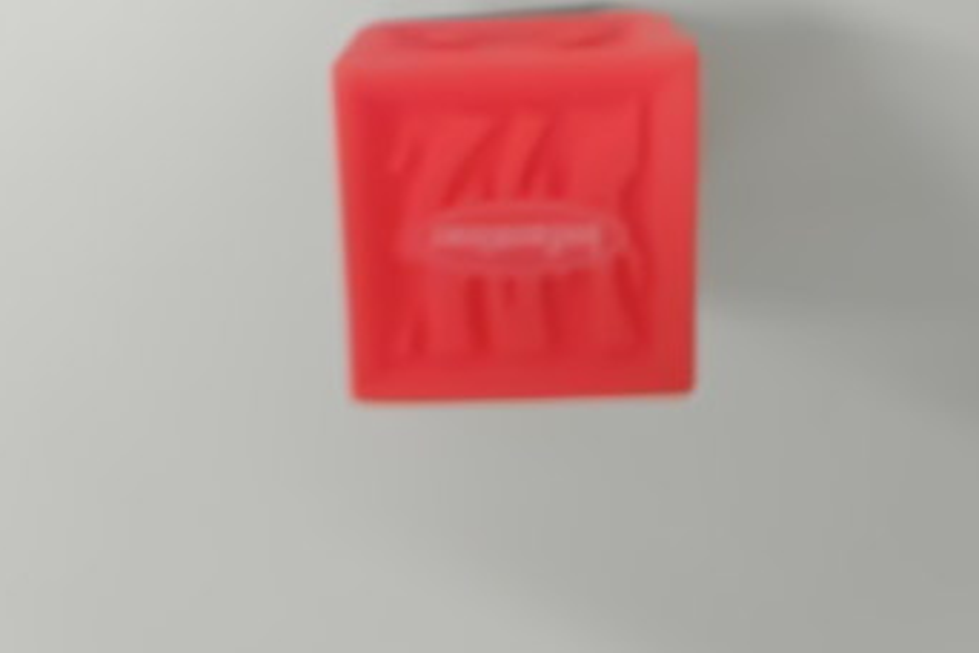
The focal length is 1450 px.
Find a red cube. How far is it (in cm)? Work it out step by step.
Location: (516, 147)
Edges: (345, 211), (694, 199)
Span in the image = √((694 - 345)² + (211 - 199)²) = 349 px
True span ≈ 5.3 cm
Depth = focal length × true span / span in the image = 1450 × 5.3 / 349 = 22.0 cm
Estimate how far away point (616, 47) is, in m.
0.221
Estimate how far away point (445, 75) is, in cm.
21.6
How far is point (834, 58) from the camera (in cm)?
31.8
